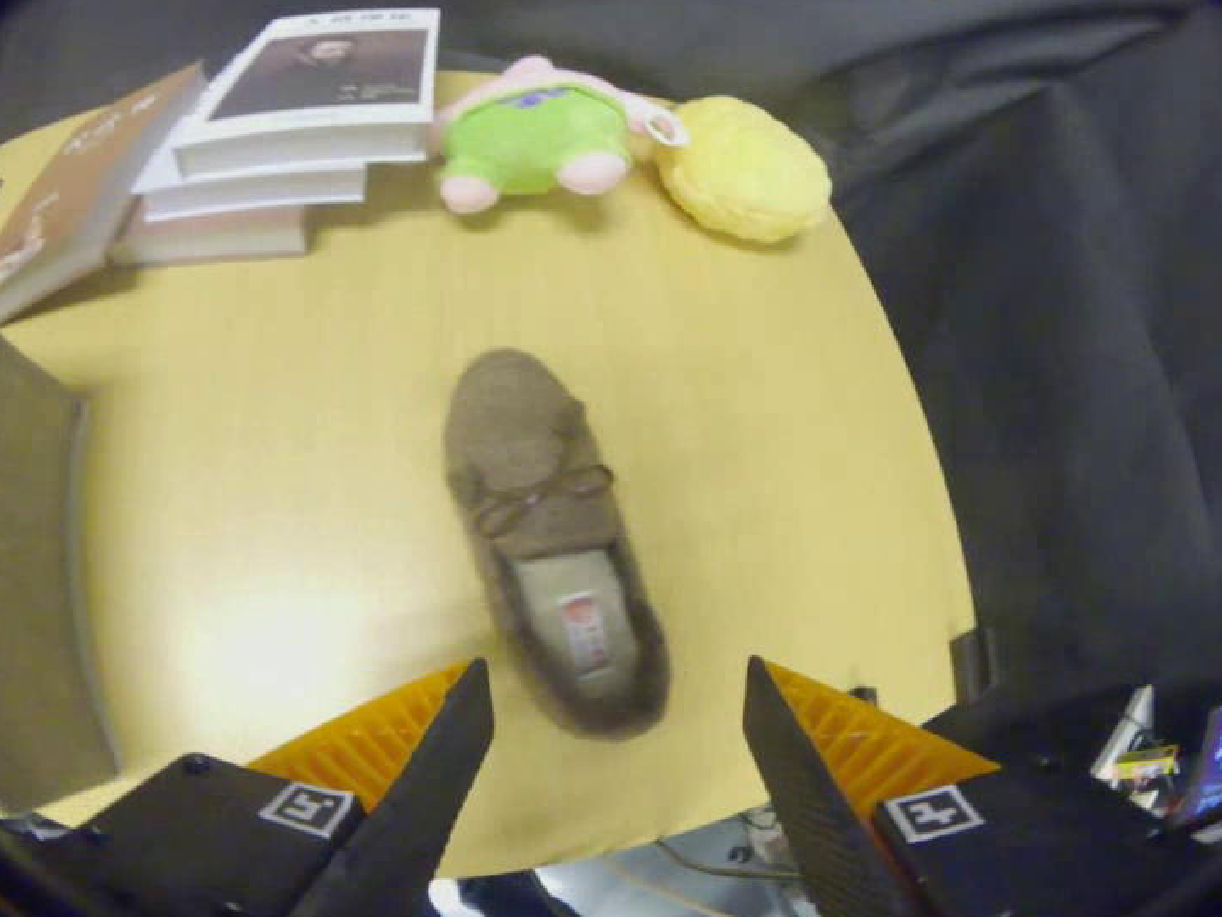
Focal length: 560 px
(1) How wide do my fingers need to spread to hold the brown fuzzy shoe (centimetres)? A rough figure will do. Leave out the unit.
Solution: 7
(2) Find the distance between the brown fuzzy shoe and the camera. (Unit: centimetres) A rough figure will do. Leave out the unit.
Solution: 24
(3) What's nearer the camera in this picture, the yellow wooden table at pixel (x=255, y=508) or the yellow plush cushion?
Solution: yellow wooden table
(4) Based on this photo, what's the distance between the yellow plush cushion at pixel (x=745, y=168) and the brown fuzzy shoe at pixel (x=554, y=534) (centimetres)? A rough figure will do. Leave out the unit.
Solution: 39
